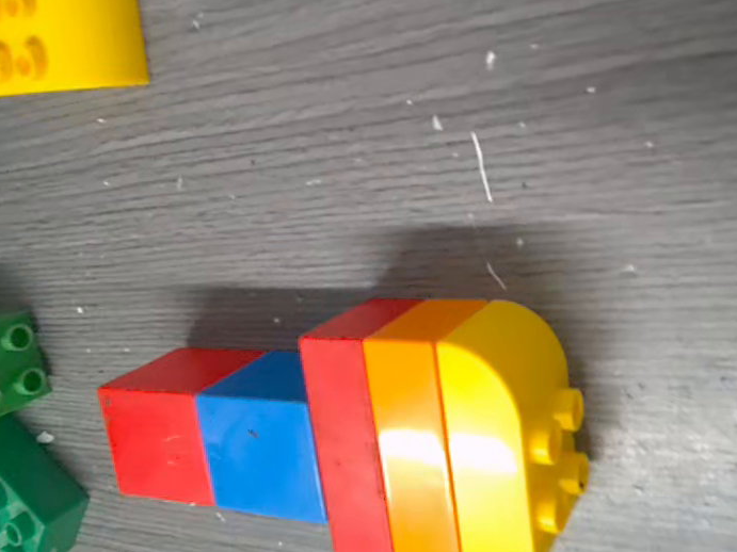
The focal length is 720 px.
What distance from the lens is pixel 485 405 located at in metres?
0.15

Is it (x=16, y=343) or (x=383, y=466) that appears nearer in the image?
(x=383, y=466)

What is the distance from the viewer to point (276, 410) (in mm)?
186

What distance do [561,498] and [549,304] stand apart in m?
0.04

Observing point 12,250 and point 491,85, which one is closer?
point 491,85

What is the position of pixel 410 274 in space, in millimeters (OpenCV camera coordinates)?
(13, -1, 198)

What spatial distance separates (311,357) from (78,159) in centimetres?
13.5

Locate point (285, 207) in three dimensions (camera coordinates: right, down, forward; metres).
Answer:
(-0.022, -0.019, 0.217)

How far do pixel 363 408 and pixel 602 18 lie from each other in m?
0.10

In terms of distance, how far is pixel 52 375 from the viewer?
12.06 inches

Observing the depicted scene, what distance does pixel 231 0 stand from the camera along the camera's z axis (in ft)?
0.69

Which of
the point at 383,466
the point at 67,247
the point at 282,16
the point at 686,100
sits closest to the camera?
the point at 686,100

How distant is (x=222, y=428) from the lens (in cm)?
20.0

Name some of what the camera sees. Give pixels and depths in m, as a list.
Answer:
- yellow dome [506,455]: 0.149 m

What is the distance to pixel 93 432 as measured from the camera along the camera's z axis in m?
0.30

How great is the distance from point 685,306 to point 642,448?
0.121 ft

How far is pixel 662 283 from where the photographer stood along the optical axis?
6.20 inches

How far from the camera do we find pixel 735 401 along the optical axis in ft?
0.51
